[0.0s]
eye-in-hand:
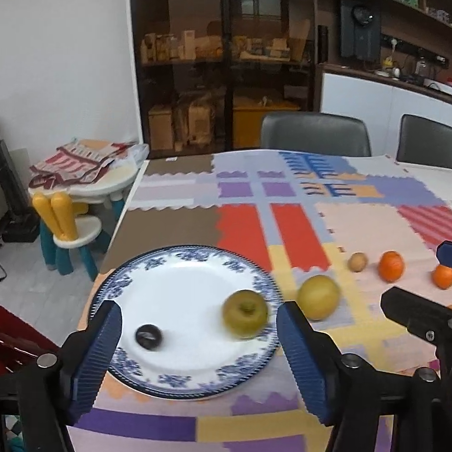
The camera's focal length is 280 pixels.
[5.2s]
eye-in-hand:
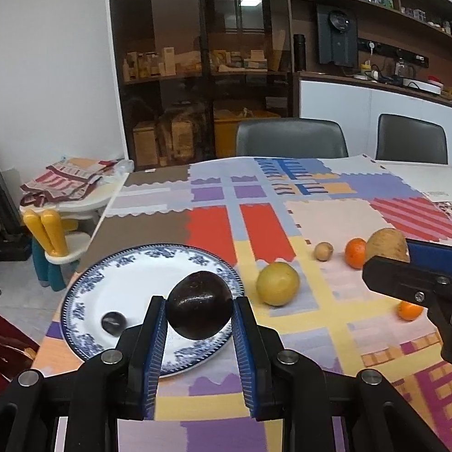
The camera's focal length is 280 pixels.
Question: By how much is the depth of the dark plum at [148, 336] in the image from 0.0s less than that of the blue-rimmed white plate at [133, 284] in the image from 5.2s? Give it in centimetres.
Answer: 9.6 centimeters.

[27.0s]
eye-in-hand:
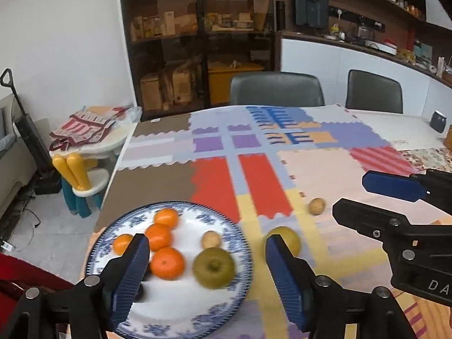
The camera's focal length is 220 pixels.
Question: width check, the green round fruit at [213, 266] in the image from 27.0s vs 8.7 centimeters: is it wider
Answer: No.

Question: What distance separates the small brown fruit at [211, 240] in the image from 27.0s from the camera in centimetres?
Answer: Approx. 26.9 centimeters.

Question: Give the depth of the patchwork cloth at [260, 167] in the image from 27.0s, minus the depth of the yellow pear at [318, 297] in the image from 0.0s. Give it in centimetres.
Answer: 15.2 centimeters.

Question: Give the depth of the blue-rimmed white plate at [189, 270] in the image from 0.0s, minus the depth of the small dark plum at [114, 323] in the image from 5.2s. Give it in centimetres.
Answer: 8.7 centimeters.

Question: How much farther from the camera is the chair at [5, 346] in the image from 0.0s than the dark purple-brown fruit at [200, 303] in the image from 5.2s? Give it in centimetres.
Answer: 19.0 centimeters.

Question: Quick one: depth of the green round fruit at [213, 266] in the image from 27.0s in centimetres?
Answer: Approx. 21.7 centimeters.

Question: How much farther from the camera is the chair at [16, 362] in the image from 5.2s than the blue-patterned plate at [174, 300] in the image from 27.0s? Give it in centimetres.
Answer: 10.3 centimeters.

